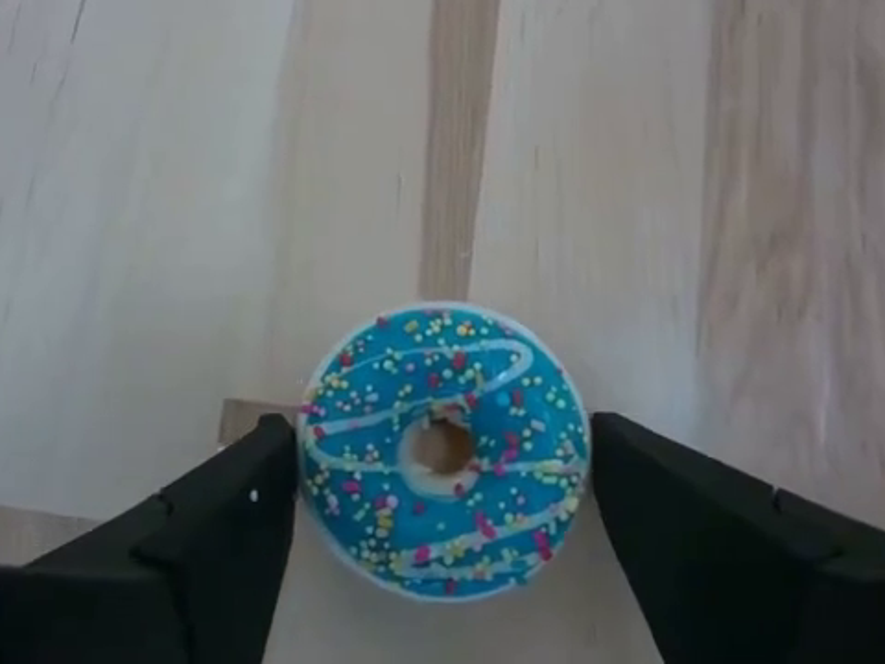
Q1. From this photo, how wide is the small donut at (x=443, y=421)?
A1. I'd estimate 0.045 metres.

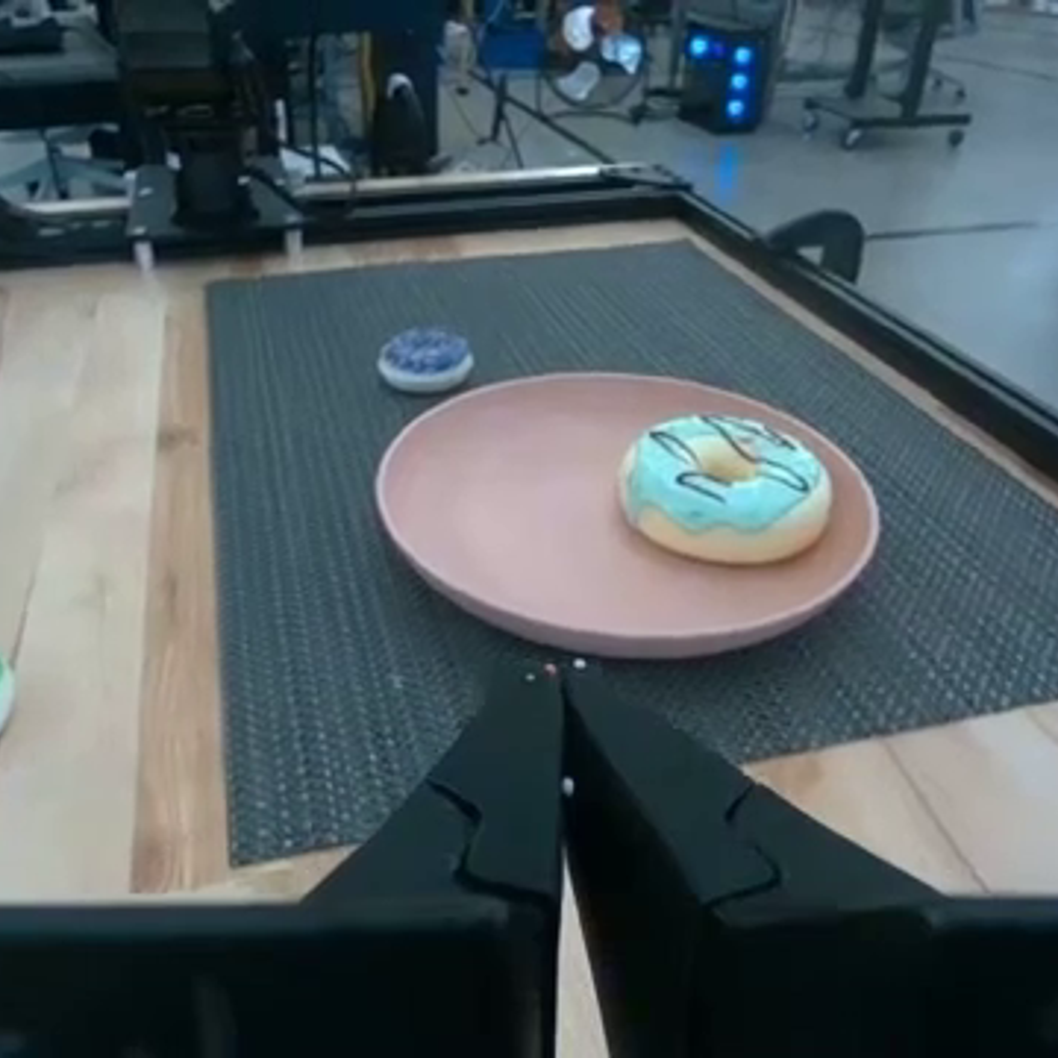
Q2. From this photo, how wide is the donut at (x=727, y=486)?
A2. I'd estimate 0.079 metres.

